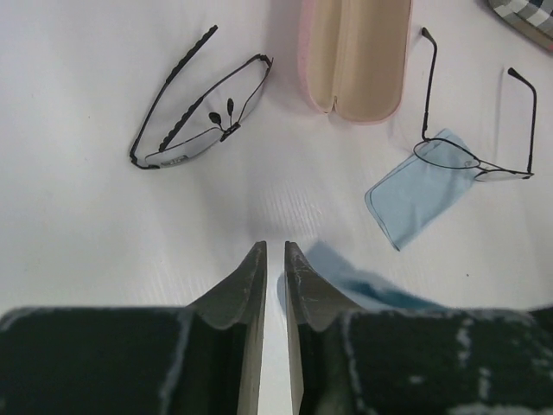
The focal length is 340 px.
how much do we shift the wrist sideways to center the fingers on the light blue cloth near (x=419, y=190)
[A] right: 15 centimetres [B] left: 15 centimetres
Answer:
A
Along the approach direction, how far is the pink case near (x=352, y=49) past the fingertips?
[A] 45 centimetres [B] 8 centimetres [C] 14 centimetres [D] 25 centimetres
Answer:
D
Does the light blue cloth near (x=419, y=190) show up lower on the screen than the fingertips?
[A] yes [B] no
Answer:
B
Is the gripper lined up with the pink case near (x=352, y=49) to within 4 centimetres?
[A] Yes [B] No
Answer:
B
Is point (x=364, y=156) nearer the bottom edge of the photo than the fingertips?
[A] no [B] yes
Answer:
A
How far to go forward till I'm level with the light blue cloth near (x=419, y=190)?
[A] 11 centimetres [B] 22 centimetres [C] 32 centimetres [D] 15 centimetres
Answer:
D
